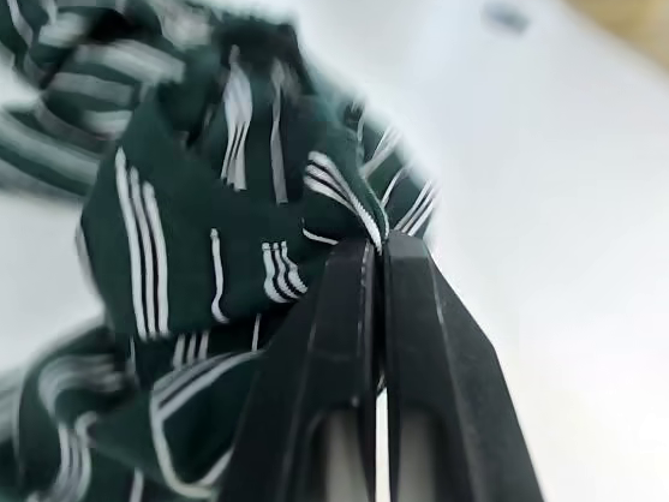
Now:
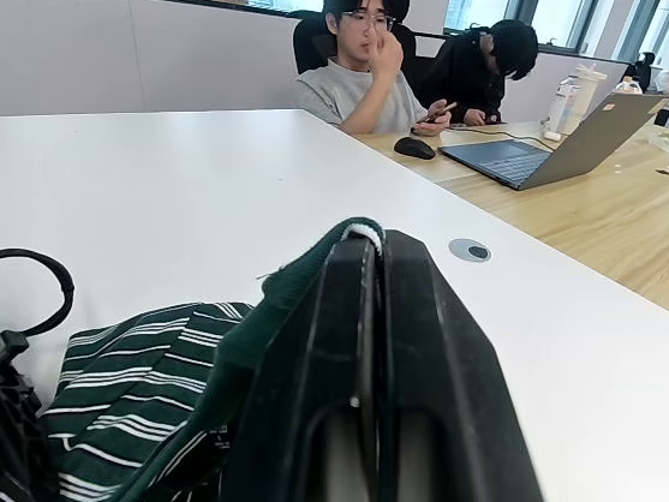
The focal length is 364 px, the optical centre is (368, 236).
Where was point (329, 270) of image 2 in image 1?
on the gripper
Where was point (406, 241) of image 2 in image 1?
on the gripper
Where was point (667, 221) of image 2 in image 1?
out of view
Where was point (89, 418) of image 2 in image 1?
moved
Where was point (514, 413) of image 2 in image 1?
on the gripper
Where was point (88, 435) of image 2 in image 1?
moved
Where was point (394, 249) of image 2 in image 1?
on the gripper
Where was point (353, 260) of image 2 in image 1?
on the gripper
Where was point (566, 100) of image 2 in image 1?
out of view
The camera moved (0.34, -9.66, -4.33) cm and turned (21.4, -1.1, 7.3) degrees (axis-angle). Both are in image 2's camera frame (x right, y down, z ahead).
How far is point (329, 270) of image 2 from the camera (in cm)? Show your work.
In image 1: it moves with the camera, so can't triangulate
Estimated depth ≈ 7.3 cm
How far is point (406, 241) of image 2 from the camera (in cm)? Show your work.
In image 1: it moves with the camera, so can't triangulate
Estimated depth ≈ 8.6 cm
